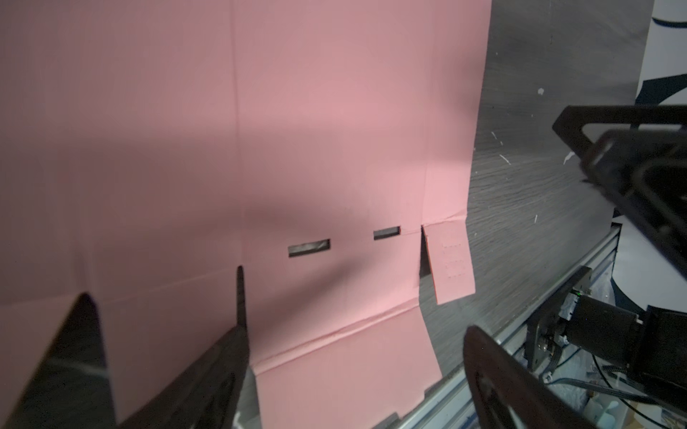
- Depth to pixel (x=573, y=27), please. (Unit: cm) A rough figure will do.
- about 22 centimeters
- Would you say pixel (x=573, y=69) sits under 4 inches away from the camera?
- no
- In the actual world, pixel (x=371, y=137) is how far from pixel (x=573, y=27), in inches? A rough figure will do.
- about 10 inches
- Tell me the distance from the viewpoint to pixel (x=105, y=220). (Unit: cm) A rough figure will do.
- about 7 centimeters
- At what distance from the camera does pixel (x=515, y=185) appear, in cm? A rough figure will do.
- about 21 centimeters
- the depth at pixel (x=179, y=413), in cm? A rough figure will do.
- about 6 centimeters
